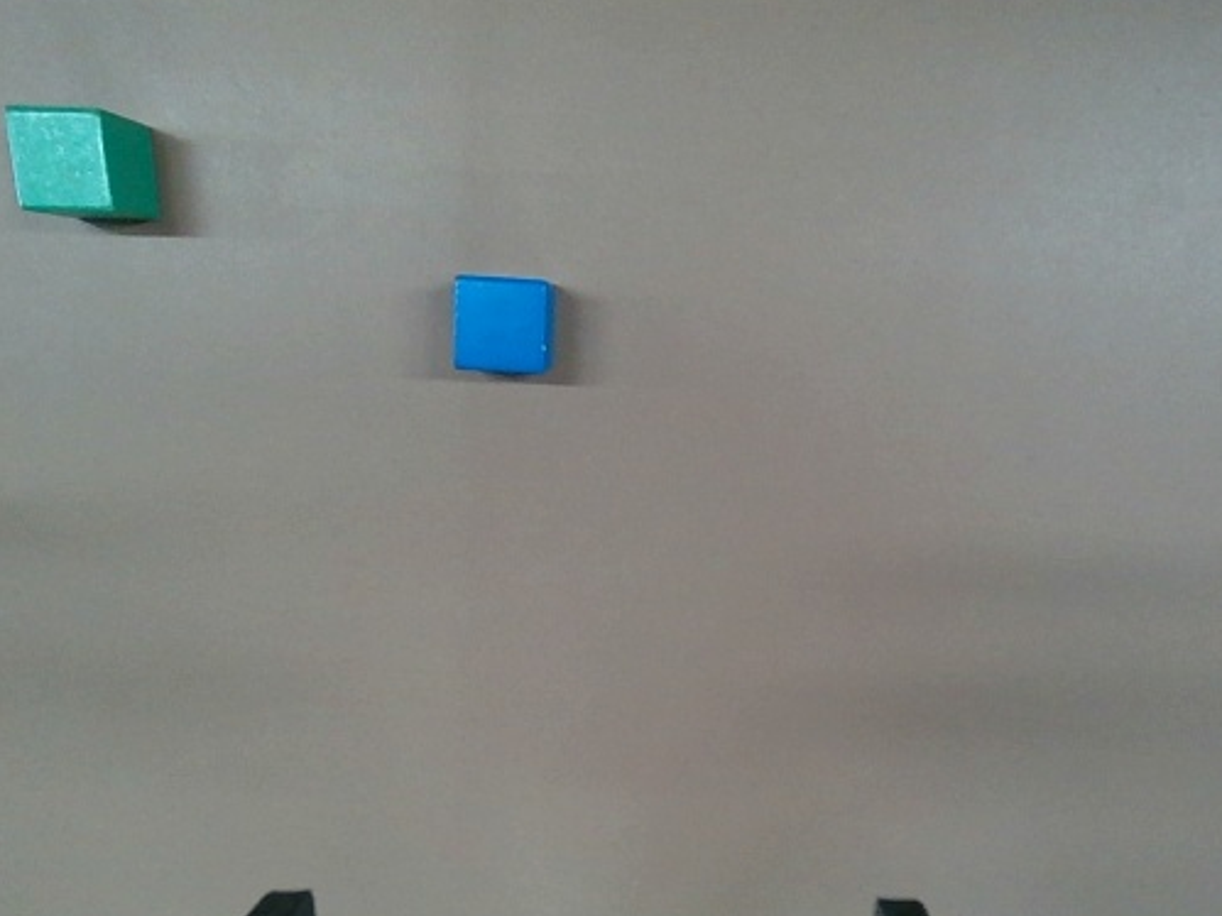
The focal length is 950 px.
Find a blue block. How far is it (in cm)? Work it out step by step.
Pixel: (505, 314)
Edges: (457, 323), (555, 326)
Apparent span = √((555 - 457)² + (326 - 323)²) = 98 px
Actual span ≈ 5.2 cm
Depth = focal length × actual span / apparent span = 950 × 5.2 / 98 = 50.4 cm
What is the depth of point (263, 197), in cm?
53.8
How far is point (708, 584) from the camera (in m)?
0.602
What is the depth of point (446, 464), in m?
0.580
